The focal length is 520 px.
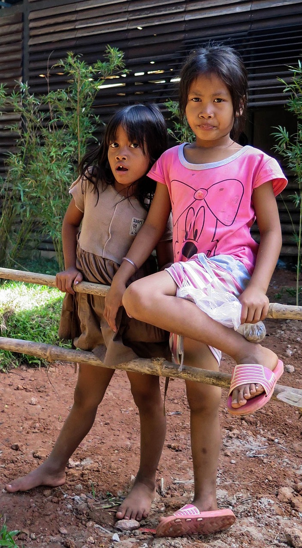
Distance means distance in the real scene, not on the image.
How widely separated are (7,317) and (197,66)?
257 cm

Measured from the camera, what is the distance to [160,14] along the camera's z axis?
18.5 feet

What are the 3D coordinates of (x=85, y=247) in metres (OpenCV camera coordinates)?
(-0.26, -0.10, 2.02)

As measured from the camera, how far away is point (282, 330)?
14.4 ft

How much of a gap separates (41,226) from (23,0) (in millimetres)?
3038

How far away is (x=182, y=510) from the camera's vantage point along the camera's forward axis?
5.83ft

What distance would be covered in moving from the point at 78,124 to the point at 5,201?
1.71 m

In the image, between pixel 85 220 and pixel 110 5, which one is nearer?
pixel 85 220

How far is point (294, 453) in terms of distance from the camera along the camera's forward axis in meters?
2.63

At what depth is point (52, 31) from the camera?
6.46 meters

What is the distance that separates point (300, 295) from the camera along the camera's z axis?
15.8ft

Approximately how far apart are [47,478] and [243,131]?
1653 mm

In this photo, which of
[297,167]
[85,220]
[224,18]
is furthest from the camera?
[224,18]

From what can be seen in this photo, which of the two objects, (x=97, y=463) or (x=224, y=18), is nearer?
(x=97, y=463)

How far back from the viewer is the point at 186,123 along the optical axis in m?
4.55

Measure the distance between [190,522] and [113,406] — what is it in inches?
56.7

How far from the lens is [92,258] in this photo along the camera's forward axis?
1.99m

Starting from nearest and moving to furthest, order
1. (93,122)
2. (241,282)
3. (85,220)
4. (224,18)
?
(241,282), (85,220), (224,18), (93,122)

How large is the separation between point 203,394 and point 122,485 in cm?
81

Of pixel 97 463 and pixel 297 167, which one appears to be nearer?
pixel 97 463

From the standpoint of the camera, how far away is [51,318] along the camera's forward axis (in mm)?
3924

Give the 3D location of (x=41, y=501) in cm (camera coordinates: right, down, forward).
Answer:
(-45, 93, 212)

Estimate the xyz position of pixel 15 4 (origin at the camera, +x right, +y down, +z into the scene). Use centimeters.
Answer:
(-195, -389, 745)
